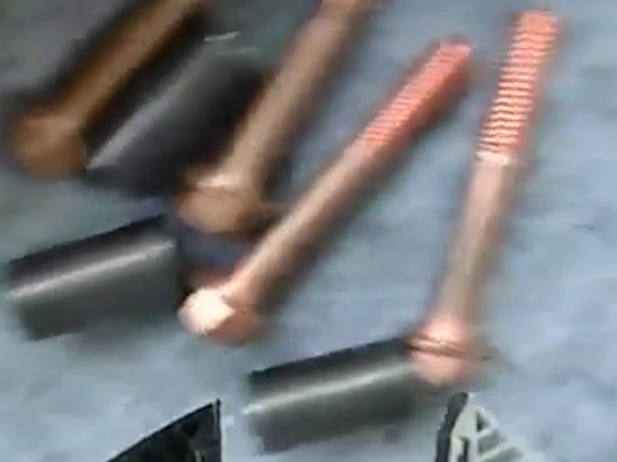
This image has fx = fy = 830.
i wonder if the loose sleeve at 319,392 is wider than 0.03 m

no

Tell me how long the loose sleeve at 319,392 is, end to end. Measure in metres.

close to 0.036 m

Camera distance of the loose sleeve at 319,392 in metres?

Approximately 0.172 m.

